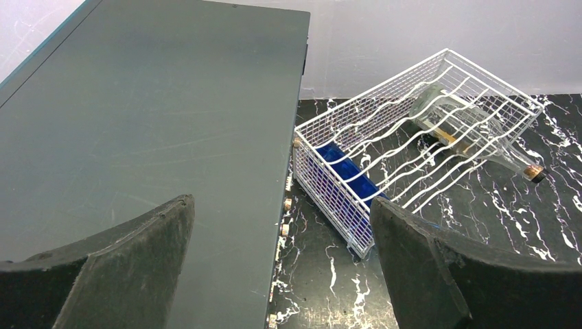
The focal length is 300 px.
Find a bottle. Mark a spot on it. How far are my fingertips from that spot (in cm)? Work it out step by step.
Where the fingertips would meet: pixel (280, 203), depth ~ 14.9 cm
Bottle: pixel (499, 153), depth ~ 54.3 cm
Ahead = object depth - fingertip depth = 54.3 - 14.9 = 39.4 cm
Right of the fingertips ~ 39.9 cm
Down from the fingertips ~ -4.3 cm
Distance = sqrt(ahead**2 + right**2 + down**2) = sqrt(39.4**2 + 39.9**2 + (-4.3)**2) = 56.2 cm
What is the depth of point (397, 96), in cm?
58.7
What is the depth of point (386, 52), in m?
0.621
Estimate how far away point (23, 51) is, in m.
0.368
